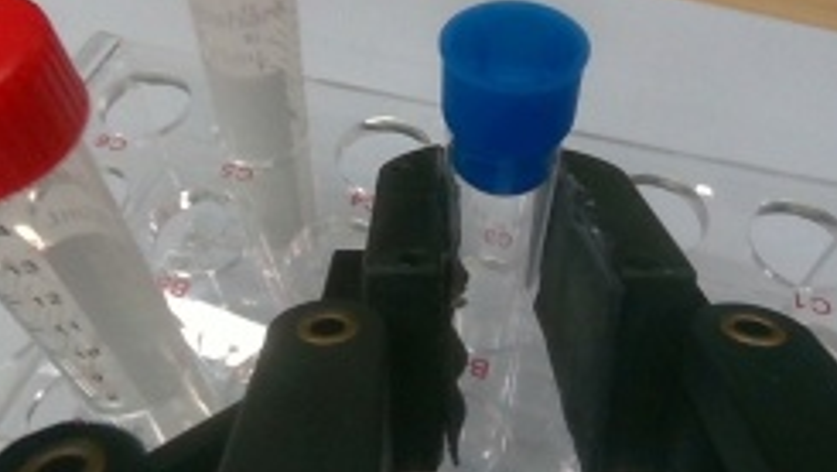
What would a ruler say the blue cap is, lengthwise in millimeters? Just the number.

19

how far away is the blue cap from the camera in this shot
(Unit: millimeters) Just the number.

68

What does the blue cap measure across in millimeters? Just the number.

12

